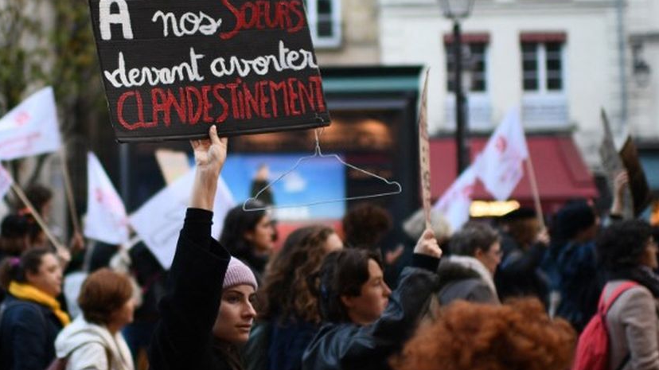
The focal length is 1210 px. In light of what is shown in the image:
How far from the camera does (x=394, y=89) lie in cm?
1617

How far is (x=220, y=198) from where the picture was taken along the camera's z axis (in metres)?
9.95

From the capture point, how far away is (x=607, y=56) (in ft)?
96.7

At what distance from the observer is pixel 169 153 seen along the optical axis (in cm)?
1411

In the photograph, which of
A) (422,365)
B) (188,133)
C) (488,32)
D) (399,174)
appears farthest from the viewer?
(488,32)

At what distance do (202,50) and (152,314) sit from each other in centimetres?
664

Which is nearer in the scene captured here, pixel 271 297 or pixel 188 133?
pixel 188 133

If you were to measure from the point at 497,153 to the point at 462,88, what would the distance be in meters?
4.11

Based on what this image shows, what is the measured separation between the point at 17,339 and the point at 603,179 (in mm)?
23322

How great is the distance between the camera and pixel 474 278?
19.9 feet

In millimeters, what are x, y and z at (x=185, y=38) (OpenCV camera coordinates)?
(-520, -527, 4339)

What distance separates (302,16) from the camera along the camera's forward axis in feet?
14.8

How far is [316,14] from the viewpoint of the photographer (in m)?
29.1

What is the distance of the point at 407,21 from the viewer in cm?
2915

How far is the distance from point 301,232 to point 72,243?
7017 millimetres

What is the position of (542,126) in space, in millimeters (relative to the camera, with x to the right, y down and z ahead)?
(4987, -1374, 29033)

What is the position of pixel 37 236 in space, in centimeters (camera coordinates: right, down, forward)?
(-228, 40, 930)

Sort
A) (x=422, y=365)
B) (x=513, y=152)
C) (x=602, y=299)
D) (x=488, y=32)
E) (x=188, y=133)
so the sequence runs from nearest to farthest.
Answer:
1. (x=422, y=365)
2. (x=188, y=133)
3. (x=602, y=299)
4. (x=513, y=152)
5. (x=488, y=32)

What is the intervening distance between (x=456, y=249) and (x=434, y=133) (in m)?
21.5

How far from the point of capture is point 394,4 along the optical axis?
29065 mm

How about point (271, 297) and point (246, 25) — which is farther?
point (271, 297)

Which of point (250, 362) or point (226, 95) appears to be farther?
point (250, 362)

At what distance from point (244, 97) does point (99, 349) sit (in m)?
2.27
